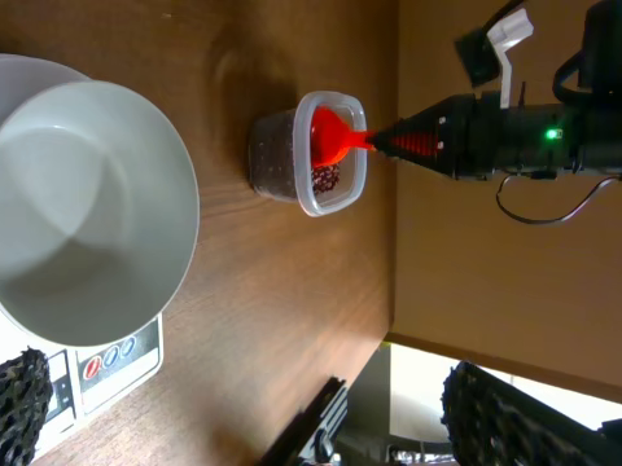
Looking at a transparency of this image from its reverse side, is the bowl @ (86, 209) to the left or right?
right
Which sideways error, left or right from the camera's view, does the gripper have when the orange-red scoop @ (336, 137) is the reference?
left
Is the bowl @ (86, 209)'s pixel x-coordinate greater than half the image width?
no
